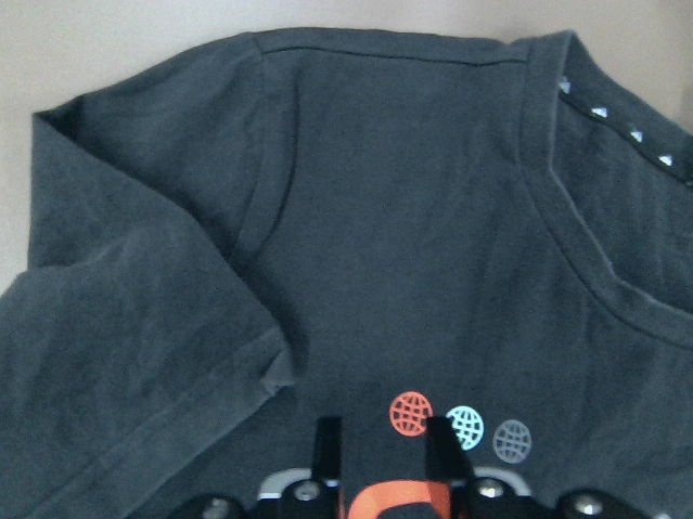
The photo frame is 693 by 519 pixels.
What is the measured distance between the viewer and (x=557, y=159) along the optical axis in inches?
9.97

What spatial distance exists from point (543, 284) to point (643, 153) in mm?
85

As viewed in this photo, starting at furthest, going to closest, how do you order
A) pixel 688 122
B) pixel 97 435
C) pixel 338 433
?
pixel 688 122 → pixel 97 435 → pixel 338 433

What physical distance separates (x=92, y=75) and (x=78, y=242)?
7.1 centimetres

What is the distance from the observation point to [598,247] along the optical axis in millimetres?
253

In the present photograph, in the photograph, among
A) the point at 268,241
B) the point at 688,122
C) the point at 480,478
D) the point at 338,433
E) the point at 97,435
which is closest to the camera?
the point at 480,478

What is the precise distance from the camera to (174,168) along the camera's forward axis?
21.8 cm

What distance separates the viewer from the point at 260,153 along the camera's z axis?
0.228 m

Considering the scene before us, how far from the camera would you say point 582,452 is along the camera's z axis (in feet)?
0.824

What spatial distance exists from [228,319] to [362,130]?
10.6cm

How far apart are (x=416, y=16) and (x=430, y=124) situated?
5.1 centimetres

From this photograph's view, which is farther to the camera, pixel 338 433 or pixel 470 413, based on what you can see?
pixel 470 413

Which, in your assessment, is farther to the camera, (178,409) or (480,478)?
(178,409)

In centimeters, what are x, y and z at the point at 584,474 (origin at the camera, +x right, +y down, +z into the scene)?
(11.8, 10.7, 25.0)

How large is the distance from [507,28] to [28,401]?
266 mm

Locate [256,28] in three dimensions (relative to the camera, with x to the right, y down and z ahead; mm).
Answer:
(-41, -106, 233)

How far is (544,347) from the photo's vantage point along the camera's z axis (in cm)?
25.1

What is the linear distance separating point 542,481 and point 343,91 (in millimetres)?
213

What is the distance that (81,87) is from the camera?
21.0cm

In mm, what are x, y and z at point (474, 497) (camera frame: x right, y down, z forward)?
(27, 50, 106)

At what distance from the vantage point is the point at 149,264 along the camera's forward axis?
7.94 inches

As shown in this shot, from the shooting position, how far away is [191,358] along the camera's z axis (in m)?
0.203

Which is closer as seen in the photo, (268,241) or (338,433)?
(338,433)
